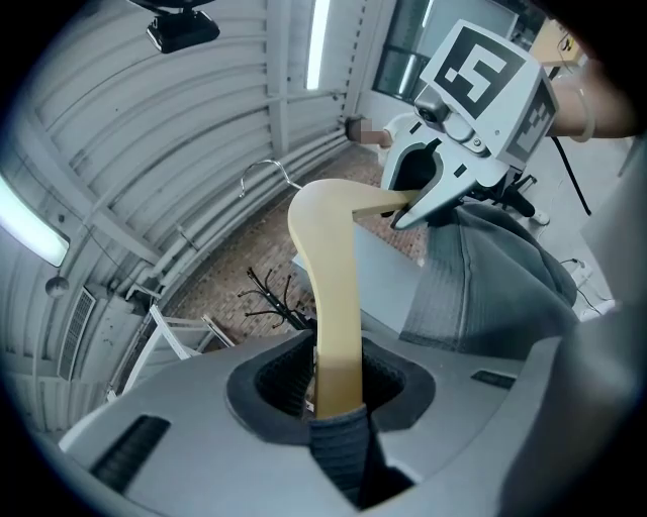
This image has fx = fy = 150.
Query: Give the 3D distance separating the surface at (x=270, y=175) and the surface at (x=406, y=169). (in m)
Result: 1.891 m
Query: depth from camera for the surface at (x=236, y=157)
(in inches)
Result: 55.7 in
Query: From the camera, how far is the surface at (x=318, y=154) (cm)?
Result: 213.9 cm
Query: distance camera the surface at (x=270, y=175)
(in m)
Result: 1.643 m
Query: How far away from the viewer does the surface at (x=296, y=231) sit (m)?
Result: 0.100 m
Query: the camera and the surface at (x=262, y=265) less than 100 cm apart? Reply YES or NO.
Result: NO
